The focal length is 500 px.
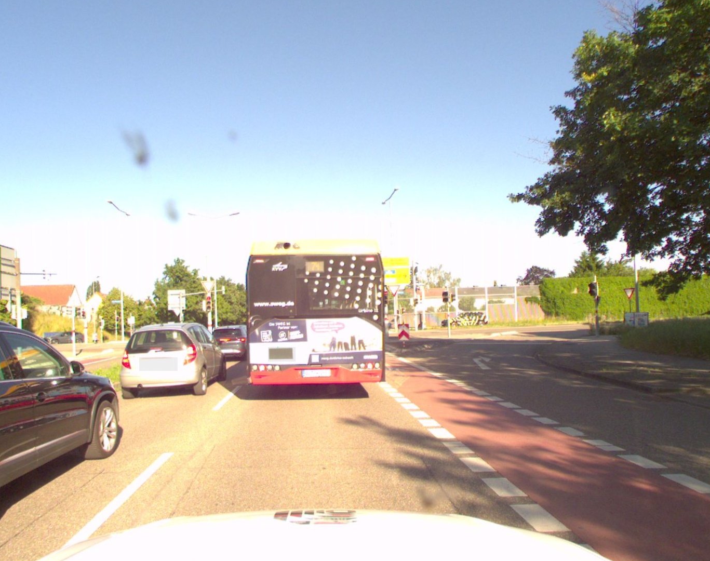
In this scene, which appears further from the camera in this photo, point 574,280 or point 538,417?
point 574,280

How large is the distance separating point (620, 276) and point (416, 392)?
224 ft

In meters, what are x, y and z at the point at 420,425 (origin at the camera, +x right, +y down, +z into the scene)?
(0.91, 2.06, 7.21)

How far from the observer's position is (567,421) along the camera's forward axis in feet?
24.9

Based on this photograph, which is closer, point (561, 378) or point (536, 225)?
point (561, 378)

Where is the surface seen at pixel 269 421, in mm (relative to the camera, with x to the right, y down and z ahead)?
(-1337, 2134, 7519)

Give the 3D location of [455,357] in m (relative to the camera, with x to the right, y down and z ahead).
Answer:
(3.75, 2.93, 19.62)

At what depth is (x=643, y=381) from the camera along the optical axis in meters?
11.1

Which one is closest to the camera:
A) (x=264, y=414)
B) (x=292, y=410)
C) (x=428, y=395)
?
(x=264, y=414)

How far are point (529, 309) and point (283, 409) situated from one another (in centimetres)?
6366

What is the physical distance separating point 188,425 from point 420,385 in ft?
19.0

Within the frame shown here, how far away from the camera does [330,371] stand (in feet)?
30.2

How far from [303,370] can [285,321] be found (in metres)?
0.94

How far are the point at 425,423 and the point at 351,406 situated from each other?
1.77 metres

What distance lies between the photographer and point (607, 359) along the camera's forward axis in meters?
16.0

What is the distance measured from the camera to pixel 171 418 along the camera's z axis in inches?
310

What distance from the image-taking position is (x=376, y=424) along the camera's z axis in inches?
286

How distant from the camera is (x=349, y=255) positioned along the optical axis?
929 centimetres

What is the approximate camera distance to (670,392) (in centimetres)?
1021

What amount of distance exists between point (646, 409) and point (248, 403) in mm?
6777

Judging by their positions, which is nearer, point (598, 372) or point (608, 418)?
point (608, 418)

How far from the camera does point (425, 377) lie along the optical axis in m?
13.1

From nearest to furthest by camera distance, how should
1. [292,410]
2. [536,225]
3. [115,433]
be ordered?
[115,433] < [292,410] < [536,225]
